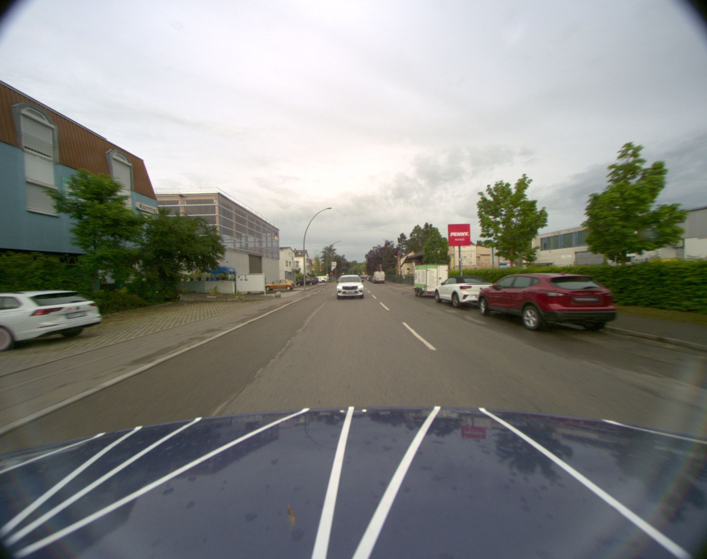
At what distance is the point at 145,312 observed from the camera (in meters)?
13.9

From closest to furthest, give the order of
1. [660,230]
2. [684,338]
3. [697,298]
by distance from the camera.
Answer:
[684,338] < [697,298] < [660,230]

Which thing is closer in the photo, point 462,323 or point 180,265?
point 462,323

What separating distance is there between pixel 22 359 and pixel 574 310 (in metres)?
13.1

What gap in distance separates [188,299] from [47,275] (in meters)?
7.69

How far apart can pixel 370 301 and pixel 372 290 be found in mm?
11689

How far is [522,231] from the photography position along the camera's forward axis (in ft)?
48.5

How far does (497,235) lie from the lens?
54.9 feet

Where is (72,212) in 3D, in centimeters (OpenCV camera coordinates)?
(-1304, -309, 1168)

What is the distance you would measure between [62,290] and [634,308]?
22.5m

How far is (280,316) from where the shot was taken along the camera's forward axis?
446 inches

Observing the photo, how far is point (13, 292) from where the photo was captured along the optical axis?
9328 mm

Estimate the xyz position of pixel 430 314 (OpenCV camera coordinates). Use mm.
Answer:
(3264, 1473, 10838)

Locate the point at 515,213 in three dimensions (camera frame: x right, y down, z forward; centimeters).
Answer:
(946, -387, 1498)

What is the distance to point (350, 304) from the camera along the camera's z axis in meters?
15.2

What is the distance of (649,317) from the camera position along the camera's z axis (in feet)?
26.3

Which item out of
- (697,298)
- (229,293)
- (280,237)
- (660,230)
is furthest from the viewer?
(280,237)

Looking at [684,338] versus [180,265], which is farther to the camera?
[180,265]

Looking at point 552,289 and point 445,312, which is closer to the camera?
point 552,289

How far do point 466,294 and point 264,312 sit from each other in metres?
9.56

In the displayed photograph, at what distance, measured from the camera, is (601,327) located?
6.36m

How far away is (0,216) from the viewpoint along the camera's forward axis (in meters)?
11.3

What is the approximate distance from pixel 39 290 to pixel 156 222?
6336mm
